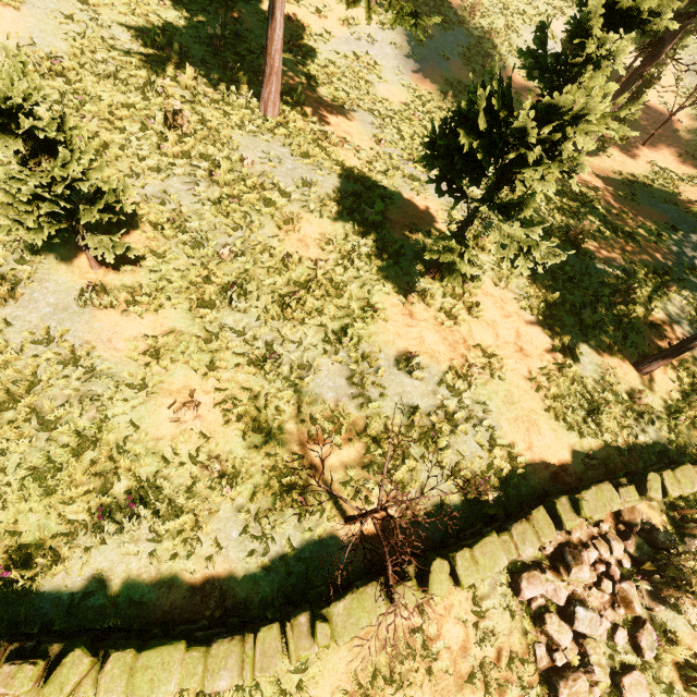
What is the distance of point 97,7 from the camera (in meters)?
10.1

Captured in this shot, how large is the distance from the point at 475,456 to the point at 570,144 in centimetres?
602

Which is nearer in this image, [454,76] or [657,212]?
[657,212]

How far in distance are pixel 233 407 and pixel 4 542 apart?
11.3ft

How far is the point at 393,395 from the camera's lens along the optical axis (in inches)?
280

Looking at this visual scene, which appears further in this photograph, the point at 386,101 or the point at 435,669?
the point at 386,101

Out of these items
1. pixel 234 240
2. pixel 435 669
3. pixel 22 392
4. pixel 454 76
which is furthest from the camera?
pixel 454 76

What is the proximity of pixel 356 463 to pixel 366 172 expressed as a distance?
8826mm

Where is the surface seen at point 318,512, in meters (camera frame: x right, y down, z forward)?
(-0.51, 2.81, 5.98)

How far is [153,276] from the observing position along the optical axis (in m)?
7.28

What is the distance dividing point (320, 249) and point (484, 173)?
155 inches

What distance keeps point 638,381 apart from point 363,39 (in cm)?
1790

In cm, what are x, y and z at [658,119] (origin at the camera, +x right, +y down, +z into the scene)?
(1834, -1357, 2062)

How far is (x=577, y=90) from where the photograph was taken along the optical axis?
4.73 metres

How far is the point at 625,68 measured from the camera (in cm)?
2230

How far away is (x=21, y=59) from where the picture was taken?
4152mm

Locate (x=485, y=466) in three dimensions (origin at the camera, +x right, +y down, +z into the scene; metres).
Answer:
(2.65, 2.29, 6.76)

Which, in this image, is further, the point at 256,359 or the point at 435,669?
the point at 256,359

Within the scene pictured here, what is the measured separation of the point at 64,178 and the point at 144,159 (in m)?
4.44

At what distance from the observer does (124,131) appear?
8.98 m

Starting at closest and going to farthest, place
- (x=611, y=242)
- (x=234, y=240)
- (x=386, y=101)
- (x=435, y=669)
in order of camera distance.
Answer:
(x=435, y=669), (x=234, y=240), (x=611, y=242), (x=386, y=101)

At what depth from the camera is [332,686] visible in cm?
495

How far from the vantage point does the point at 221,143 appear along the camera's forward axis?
9.54m
